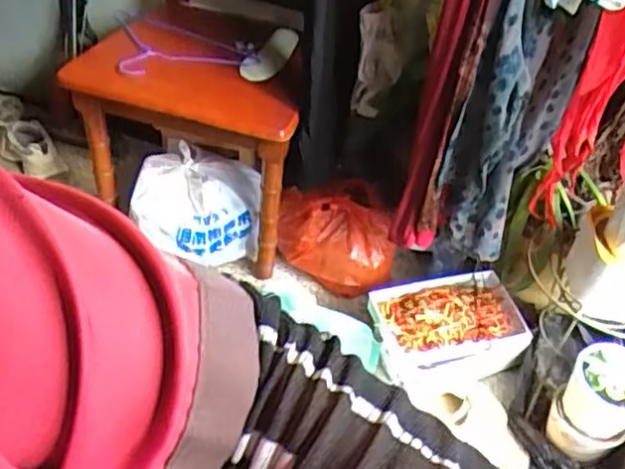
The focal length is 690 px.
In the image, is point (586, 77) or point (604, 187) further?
point (604, 187)

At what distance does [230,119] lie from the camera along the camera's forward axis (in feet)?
4.035

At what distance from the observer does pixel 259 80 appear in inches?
57.00

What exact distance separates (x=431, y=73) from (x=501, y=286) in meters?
0.487

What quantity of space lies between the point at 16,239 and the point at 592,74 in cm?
102.5

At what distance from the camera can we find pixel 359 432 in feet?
0.691

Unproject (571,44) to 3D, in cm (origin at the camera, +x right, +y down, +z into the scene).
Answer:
(43.8, -32.2, 115.7)

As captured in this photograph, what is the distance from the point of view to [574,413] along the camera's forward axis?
118.9cm

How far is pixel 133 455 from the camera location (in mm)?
198

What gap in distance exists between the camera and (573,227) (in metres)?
1.244

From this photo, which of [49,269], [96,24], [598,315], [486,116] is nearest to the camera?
[49,269]

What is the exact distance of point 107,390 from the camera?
192 mm

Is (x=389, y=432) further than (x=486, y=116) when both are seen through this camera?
No

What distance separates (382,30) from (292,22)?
1.404 feet

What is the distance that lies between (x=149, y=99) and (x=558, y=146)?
72.4 centimetres

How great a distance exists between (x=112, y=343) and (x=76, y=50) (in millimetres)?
1708

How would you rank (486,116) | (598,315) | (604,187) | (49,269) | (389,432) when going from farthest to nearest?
(604,187), (598,315), (486,116), (389,432), (49,269)

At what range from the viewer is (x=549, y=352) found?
1348 mm

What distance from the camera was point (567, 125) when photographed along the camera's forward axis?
1126 millimetres

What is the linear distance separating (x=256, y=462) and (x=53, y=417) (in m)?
0.060

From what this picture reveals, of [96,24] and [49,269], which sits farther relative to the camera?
[96,24]

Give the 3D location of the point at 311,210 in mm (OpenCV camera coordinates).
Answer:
(-2, -51, 1452)

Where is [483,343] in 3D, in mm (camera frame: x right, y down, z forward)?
(324, 206, 1301)
